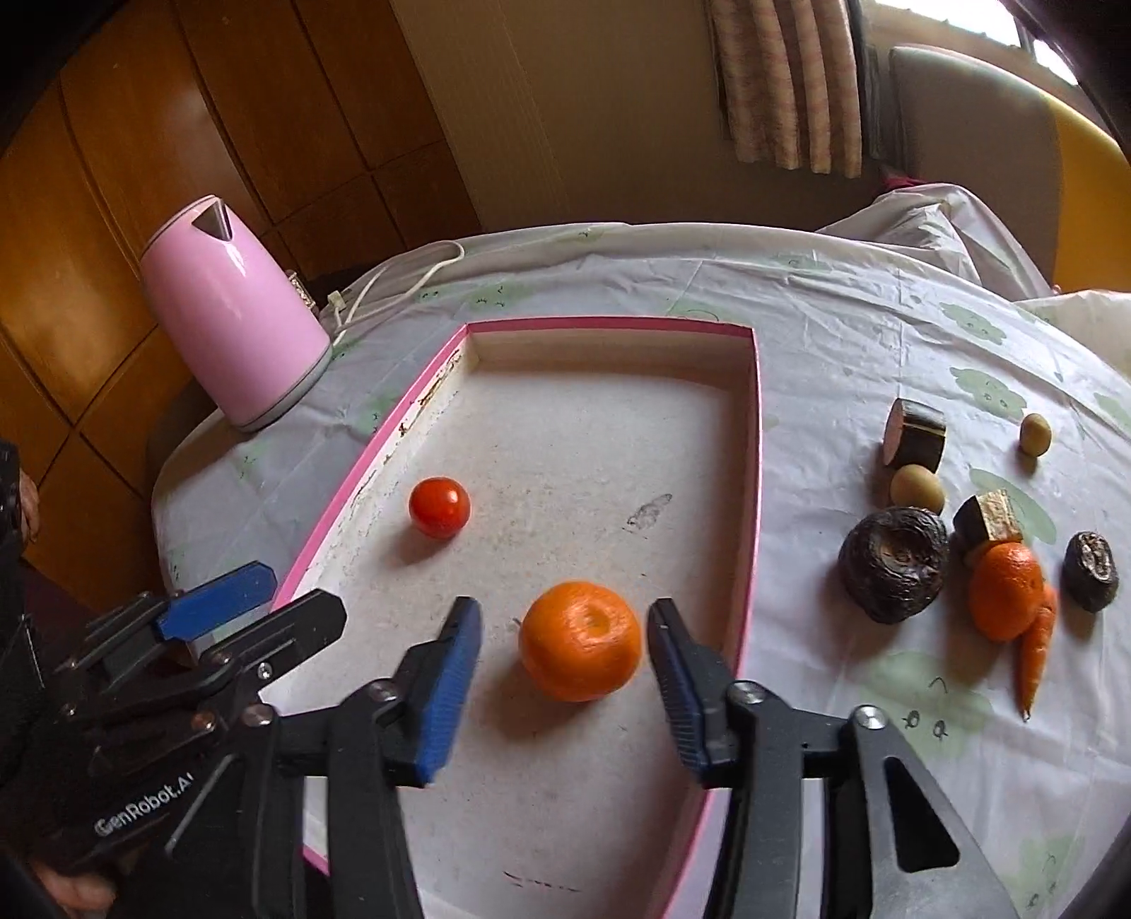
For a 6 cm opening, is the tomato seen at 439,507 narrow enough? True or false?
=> True.
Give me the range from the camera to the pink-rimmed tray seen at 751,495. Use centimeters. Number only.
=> 15.8
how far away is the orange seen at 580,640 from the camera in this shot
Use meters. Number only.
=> 0.126
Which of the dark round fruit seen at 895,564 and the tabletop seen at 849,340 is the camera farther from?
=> tabletop
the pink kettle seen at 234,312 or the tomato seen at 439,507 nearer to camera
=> tomato
